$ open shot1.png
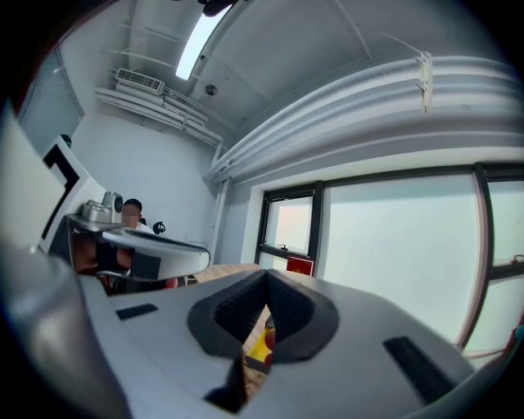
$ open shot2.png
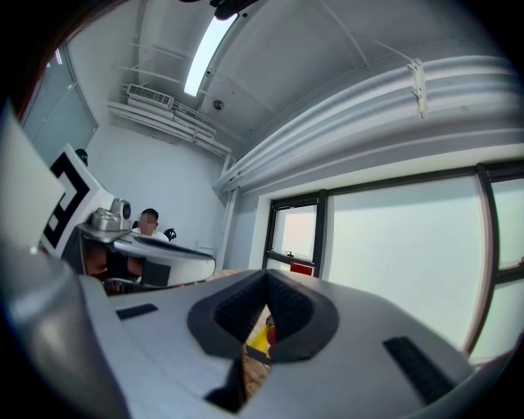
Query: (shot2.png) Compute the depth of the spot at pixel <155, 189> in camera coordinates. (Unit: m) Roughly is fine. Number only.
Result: 1.9
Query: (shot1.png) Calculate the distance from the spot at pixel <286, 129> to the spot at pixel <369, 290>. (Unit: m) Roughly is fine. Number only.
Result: 1.6
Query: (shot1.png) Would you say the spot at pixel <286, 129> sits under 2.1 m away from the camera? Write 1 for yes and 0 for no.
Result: 1
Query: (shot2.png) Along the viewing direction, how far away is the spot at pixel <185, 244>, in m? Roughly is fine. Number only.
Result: 2.1
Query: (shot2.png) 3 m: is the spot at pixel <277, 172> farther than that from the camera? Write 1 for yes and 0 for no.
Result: 0
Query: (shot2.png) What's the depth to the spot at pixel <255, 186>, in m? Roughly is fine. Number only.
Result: 2.2
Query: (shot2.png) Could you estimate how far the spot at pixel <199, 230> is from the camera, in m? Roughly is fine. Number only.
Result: 2.3
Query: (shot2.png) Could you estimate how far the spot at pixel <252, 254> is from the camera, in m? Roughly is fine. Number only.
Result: 1.8
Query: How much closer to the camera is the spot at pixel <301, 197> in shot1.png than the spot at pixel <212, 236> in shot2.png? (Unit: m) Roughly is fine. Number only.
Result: 1.0
